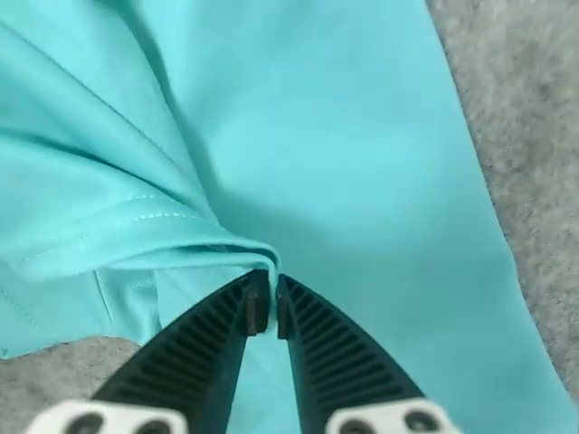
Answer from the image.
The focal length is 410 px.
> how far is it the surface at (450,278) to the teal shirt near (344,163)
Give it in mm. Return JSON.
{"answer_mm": 63}
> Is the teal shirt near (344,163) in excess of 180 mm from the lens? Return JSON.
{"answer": false}
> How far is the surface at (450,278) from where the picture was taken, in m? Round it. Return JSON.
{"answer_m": 0.16}
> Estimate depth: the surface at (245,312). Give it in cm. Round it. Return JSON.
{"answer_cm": 11}
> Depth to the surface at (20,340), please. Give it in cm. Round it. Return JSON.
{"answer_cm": 15}
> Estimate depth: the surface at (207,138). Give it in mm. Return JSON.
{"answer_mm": 136}
